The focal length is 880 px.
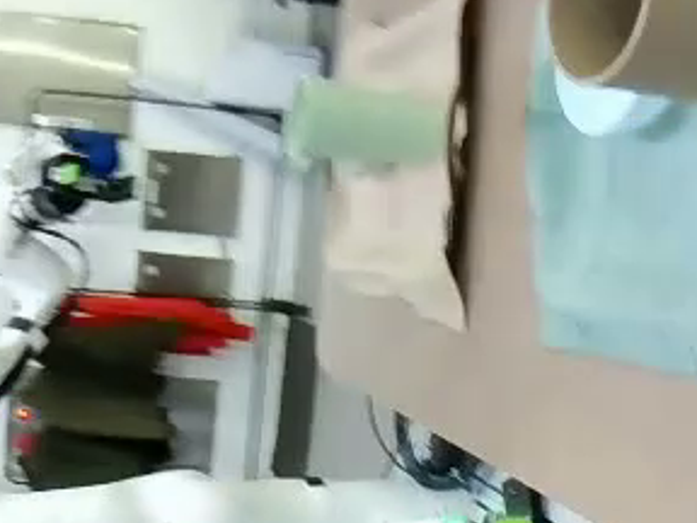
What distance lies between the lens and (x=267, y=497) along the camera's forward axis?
1.085 m

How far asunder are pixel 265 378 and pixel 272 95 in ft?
4.872

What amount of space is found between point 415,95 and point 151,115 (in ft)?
12.278

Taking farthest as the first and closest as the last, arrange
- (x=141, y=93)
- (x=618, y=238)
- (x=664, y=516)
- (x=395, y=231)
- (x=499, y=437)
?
(x=141, y=93) → (x=395, y=231) → (x=499, y=437) → (x=618, y=238) → (x=664, y=516)

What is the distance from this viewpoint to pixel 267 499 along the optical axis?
1.080 metres

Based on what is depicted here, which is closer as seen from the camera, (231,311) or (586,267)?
(586,267)

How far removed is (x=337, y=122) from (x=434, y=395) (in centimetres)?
30.1

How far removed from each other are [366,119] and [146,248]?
146.16 inches

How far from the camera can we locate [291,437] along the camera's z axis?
4.477 metres

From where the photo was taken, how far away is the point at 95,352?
416.4cm

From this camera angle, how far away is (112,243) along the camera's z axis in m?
4.415

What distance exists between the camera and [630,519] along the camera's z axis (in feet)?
1.917

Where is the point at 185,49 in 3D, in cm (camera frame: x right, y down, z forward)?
(-84.7, -113.0, 451.5)

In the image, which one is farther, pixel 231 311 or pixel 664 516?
pixel 231 311

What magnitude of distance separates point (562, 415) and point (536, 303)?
0.104 meters

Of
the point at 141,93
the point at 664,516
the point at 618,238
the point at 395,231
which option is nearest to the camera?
the point at 664,516

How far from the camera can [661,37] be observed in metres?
0.362

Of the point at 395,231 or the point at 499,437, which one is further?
the point at 395,231

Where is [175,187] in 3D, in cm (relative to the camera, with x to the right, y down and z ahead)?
(-89.3, -38.7, 449.5)

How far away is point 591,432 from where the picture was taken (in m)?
0.641

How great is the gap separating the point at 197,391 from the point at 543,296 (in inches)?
157.00

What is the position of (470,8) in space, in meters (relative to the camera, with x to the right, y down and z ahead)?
(0.131, -0.260, 0.882)

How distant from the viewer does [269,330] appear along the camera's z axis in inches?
181.81
